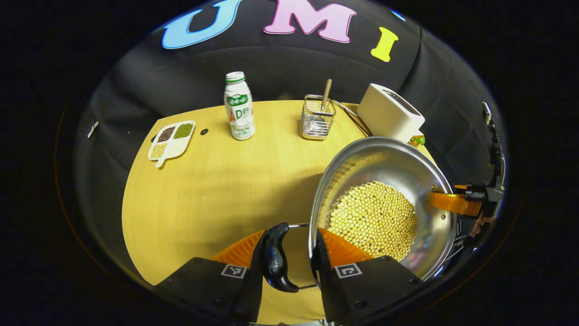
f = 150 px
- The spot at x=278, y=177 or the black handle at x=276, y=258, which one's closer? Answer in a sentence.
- The black handle at x=276, y=258 is nearer the lens.
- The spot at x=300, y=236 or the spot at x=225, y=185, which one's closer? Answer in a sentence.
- The spot at x=300, y=236 is nearer the lens.
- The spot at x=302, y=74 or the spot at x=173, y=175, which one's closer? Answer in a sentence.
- The spot at x=173, y=175 is nearer the lens.
